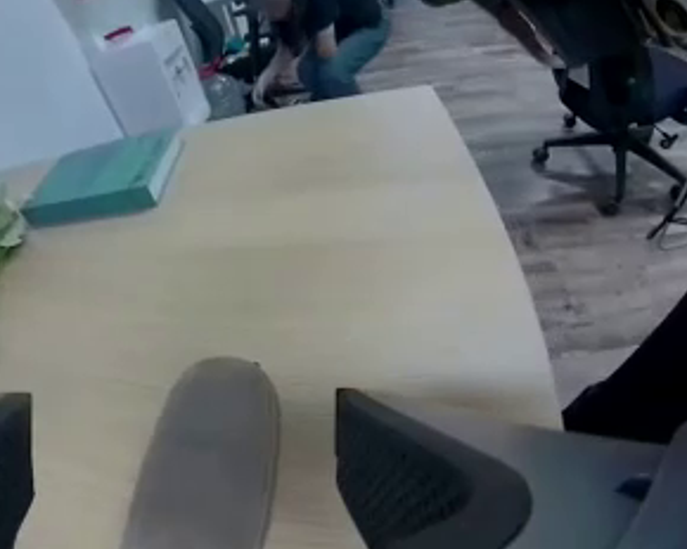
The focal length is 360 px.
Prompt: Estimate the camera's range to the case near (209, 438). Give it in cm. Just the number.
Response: 21.5

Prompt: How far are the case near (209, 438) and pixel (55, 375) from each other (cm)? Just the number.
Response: 20.7

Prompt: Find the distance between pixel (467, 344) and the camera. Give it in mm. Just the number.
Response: 299

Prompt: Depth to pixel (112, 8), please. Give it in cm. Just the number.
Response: 90.7

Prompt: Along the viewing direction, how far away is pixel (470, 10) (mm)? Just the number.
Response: 3433

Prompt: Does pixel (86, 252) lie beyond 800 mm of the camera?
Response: No.

